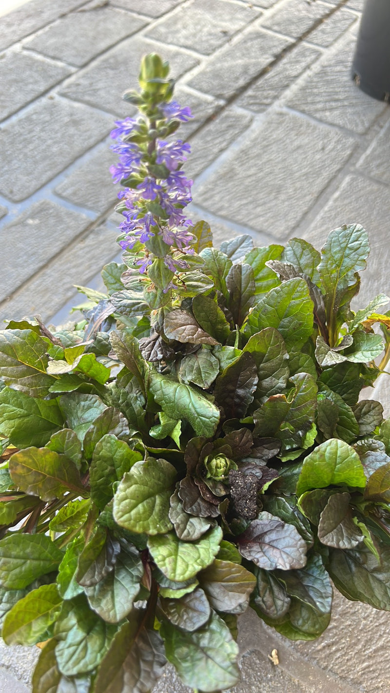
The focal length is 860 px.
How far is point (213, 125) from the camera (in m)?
1.12
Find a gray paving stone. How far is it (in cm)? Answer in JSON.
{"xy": [276, 174], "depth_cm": 104.2}
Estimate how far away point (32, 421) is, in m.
0.53
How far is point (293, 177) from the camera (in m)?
1.03
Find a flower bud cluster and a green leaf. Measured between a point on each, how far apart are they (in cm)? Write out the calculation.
Flower bud cluster: at (154, 175), depth ≈ 43.1 cm
Green leaf: at (118, 587), depth ≈ 45.9 cm
Gap in the image plane ≈ 21.6 cm
Depth gap = 45.9 − 43.1 = 2.8 cm
Total distance = √(gap in the image plane² + depth gap²) = √(21.6² + 2.8²) = 21.8 cm
